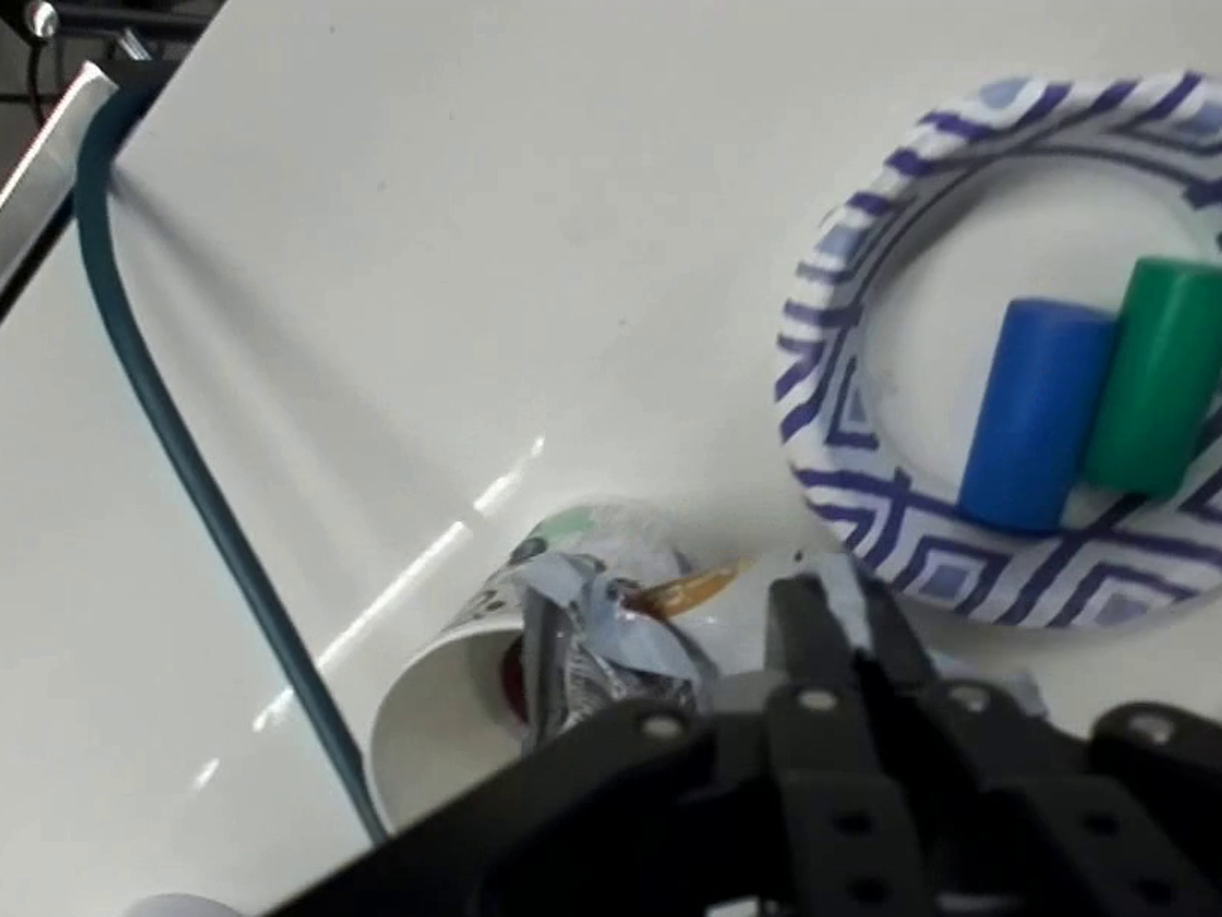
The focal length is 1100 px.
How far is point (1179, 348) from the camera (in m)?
0.289
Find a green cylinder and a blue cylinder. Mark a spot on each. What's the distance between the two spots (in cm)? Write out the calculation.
Green cylinder: at (1189, 298), depth ~ 28.4 cm
Blue cylinder: at (1055, 335), depth ~ 29.1 cm
Difference in the image plane ~ 3.3 cm
Depth difference = 29.1 - 28.4 = 0.7 cm
Total distance = sqrt(difference in the image plane**2 + depth difference**2) = sqrt(3.3**2 + 0.7**2) = 3.4 cm
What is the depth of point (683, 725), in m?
0.121
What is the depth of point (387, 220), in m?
0.327
